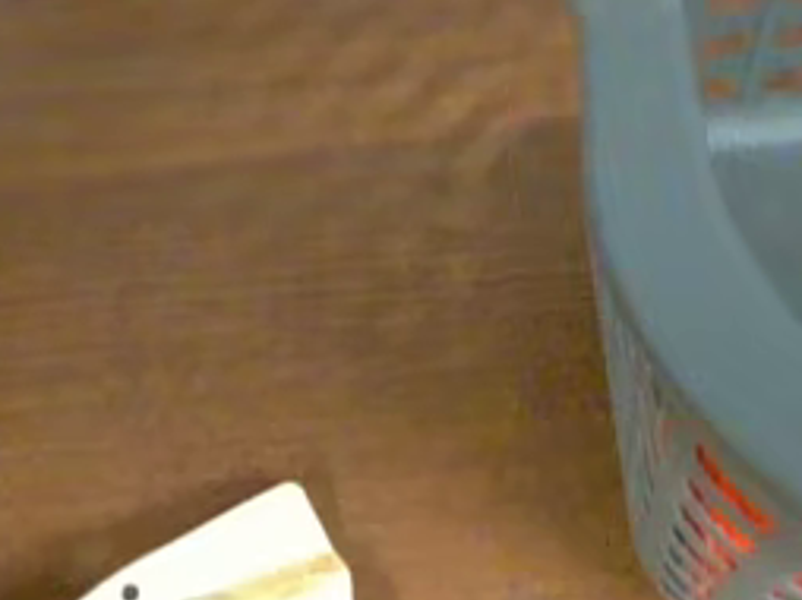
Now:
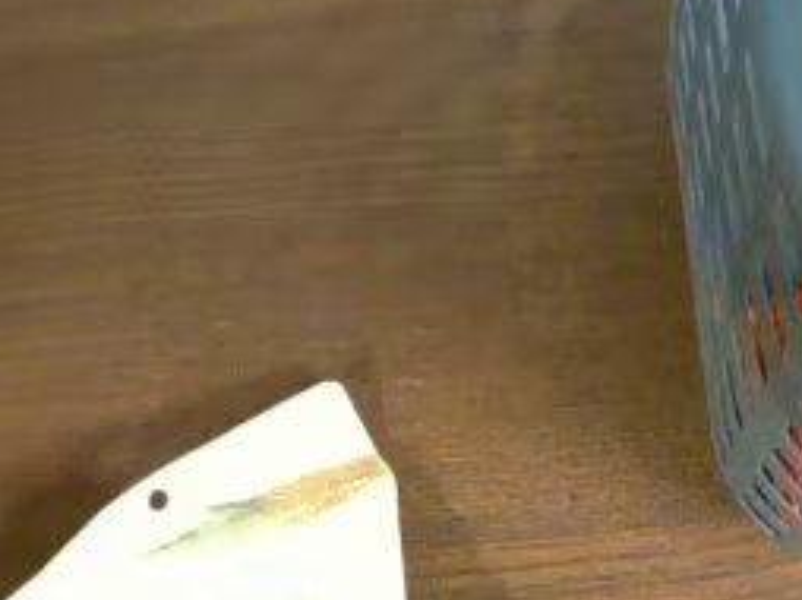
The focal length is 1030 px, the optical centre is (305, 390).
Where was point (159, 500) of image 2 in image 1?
[131, 593]
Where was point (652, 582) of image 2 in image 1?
out of view
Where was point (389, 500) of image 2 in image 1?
[345, 593]
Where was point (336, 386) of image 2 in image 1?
[295, 488]
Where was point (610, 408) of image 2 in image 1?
[544, 506]
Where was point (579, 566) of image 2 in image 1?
out of view
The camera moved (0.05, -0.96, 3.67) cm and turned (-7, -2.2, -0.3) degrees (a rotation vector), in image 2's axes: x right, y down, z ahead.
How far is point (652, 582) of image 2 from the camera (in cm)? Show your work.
Same point in image 1: out of view, so can't triangulate
Estimated depth ≈ 35.4 cm
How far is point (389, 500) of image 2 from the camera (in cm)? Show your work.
Same point in image 1: (345, 593)
Lens distortion: small
Corrected for the turn = (345, 593) rotated by (7, 2.2, 0.3) degrees = (383, 465)
Parallax in y = 465 - 500 = -35 px
Pixels from centre = 465 - 390 = 75 px
Depth = (focal length · move down - pixels from centre · move ahead) / parallax = (1030 · (-0.96) - 75 · 3.67) / (-35) = (-988.8 - 275.25) / (-35) = -1264.05 / (-35) = 36.1 cm
